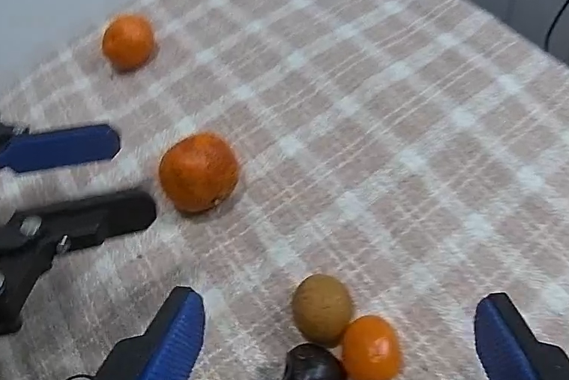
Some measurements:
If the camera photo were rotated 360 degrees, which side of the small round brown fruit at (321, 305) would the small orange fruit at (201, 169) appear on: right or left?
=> left
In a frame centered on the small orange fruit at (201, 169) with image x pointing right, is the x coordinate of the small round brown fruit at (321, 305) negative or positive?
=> positive
